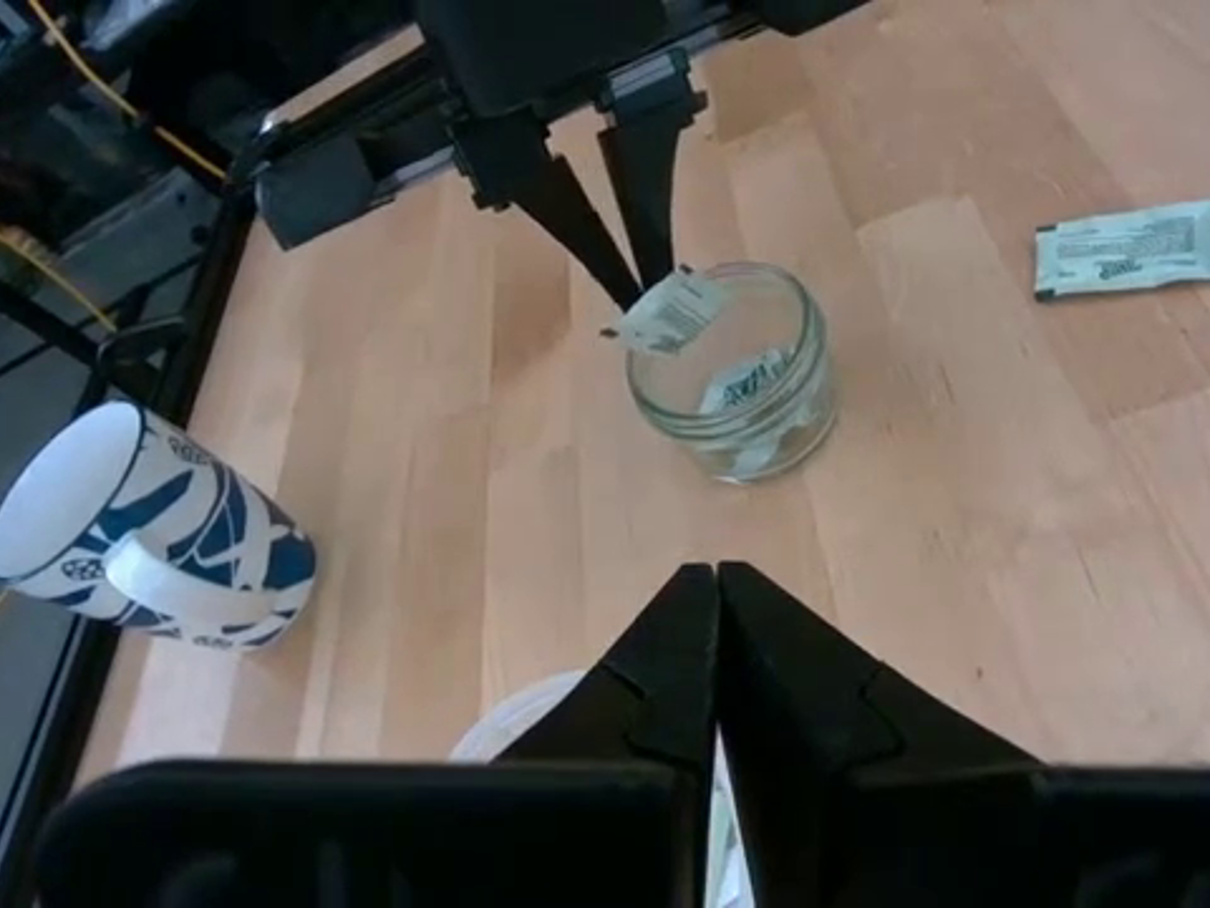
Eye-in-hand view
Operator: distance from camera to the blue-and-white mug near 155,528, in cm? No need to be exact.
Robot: Its depth is about 31 cm.
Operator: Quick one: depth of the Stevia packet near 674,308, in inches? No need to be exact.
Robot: Roughly 11 in from the viewpoint.
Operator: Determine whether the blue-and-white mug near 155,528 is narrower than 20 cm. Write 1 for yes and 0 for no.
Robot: 1
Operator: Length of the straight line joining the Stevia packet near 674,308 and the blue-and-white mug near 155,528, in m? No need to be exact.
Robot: My estimate is 0.22 m.
